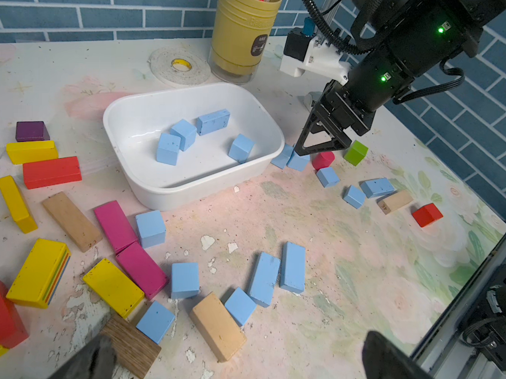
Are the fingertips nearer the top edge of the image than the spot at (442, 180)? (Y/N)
N
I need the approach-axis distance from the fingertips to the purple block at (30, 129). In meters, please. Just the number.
0.265
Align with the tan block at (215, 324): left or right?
left
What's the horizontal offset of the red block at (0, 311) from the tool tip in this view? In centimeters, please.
left 20.8
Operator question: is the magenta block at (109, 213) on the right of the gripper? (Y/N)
N
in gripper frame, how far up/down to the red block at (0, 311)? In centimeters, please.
down 10.2
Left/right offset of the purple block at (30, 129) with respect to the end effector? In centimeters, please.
left 26.5
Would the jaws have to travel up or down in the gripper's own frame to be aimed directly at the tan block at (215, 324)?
down
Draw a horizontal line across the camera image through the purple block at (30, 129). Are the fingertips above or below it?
below
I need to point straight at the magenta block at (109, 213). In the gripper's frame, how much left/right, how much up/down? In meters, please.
left 0.156, down 0.077
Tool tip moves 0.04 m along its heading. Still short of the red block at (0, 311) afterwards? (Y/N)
Y
